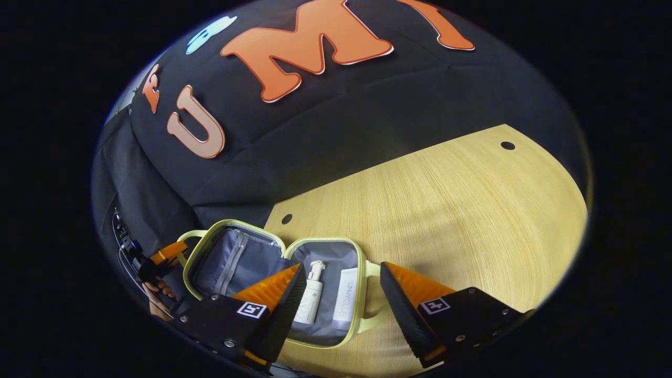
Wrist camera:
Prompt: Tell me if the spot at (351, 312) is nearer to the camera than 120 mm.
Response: nope

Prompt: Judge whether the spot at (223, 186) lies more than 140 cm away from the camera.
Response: nope

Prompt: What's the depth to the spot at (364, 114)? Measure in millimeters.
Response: around 406 mm

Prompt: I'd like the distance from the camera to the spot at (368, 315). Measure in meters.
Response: around 0.231 m

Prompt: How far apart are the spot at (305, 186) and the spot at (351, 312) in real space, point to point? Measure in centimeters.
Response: around 51.1 cm

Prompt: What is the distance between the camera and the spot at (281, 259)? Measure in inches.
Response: around 14.2 in

